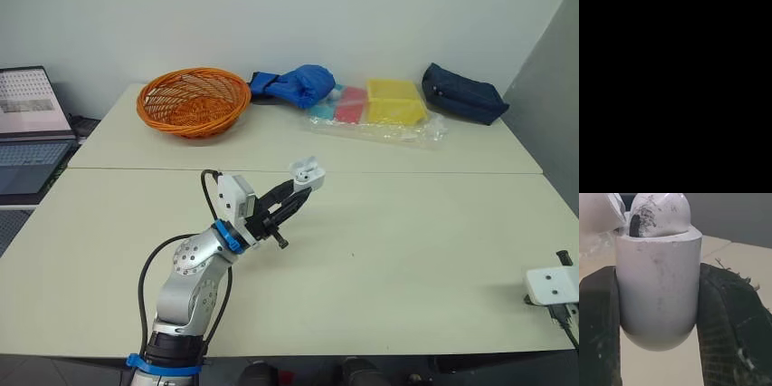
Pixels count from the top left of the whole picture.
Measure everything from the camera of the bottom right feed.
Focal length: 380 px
(1) Depth of the earbud case near column 657, row 288 from the viewer? Give it in cm.
Solution: 8.3 cm.
(2) At what distance from the camera does the surface at column 741, row 329 appear? Give it in cm.
Solution: 7.1 cm.
(3) Camera distance of the surface at column 598, row 296? Give it in cm.
Solution: 7.9 cm.
